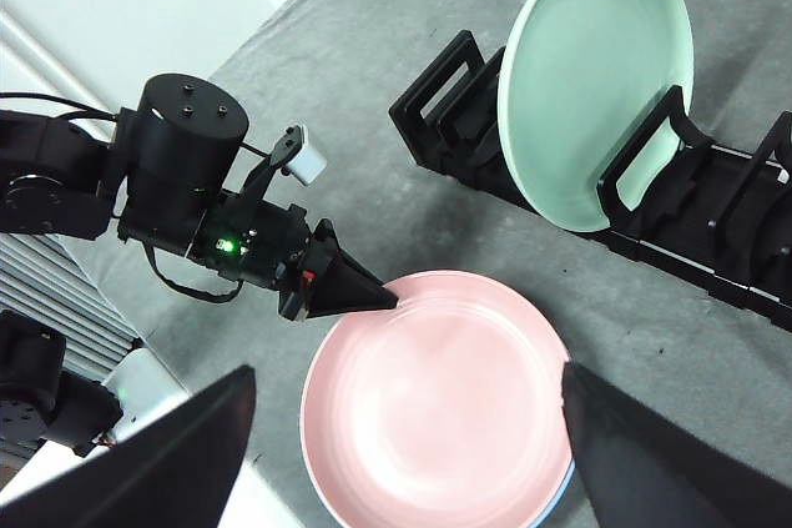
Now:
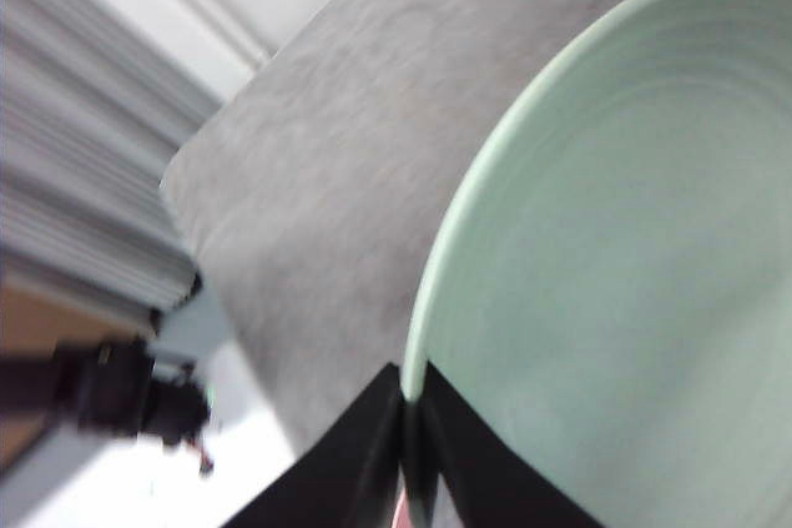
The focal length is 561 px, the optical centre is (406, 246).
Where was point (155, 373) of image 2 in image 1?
[64, 365]
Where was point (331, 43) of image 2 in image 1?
hidden
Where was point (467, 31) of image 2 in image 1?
[335, 69]
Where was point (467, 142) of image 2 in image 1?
[344, 141]
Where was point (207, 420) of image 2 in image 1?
[120, 419]
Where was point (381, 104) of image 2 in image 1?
[269, 130]
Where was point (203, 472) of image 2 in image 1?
hidden
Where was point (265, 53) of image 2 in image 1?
hidden
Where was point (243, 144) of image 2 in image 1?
hidden
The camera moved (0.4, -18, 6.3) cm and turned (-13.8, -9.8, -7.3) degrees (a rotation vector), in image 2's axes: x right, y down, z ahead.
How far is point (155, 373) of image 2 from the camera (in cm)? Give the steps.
In image 1: (64, 365)
Lens distortion: small
Corrected for the turn = (64, 365) rotated by (13.8, 9.8, 7.3) degrees = (185, 190)
Disparity in y = 190 - 373 = -183 px
Pixels from centre = 190 - 246 = -56 px
Depth = (focal length × move down - pixels from centre × move ahead) / disparity = (561 × (-18) - (-56) × 6.3) / (-183) = (-10098 - (-352.8)) / (-183) = -9745.2 / (-183) = 53.3 cm
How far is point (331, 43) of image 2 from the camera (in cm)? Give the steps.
In image 1: hidden, so can't triangulate
Depth ≈ 73.3 cm
